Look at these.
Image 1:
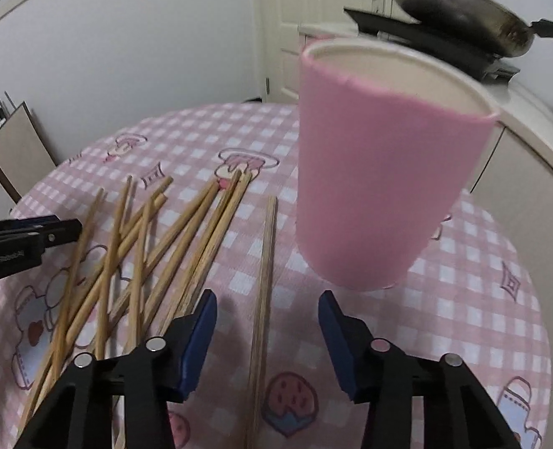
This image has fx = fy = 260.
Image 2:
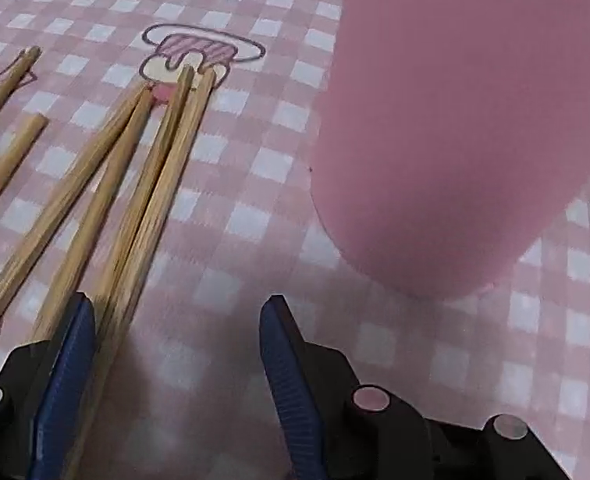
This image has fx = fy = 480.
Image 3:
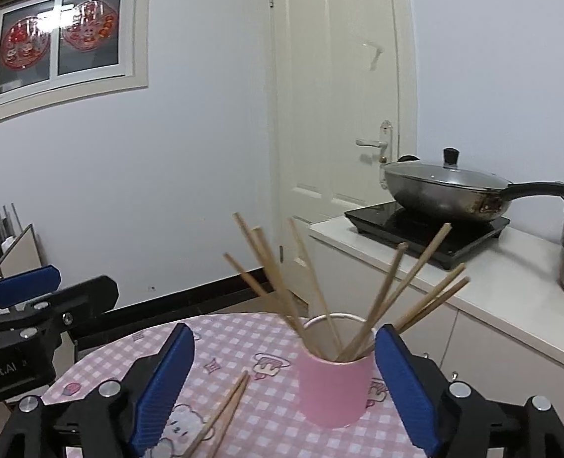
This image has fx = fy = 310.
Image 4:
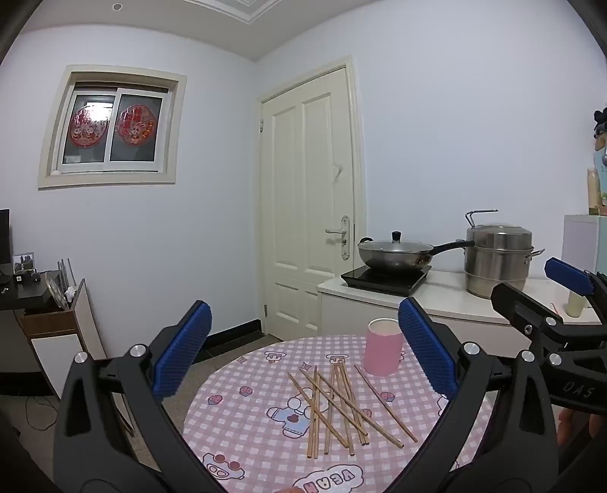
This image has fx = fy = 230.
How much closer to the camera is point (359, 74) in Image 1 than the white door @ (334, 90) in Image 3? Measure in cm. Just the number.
110.0
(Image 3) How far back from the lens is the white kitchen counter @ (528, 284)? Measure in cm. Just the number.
41.6
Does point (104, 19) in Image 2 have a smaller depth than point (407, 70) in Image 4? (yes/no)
Yes
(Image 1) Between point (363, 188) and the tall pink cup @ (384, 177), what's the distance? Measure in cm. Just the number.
0.9
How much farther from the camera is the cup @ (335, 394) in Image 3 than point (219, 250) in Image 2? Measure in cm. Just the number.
12.1
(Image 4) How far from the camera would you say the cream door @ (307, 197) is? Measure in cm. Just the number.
151.6
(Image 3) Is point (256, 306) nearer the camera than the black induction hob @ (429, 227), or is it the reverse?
black induction hob @ (429, 227)
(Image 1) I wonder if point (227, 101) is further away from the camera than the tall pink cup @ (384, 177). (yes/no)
Yes
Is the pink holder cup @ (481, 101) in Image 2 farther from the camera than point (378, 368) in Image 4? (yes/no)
No
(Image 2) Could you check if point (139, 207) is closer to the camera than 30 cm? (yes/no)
Yes
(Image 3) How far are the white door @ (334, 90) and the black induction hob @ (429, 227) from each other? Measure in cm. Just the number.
85.7
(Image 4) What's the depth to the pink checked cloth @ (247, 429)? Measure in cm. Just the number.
27.6
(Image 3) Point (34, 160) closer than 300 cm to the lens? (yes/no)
Yes
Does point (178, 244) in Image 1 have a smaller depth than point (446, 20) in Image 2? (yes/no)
No
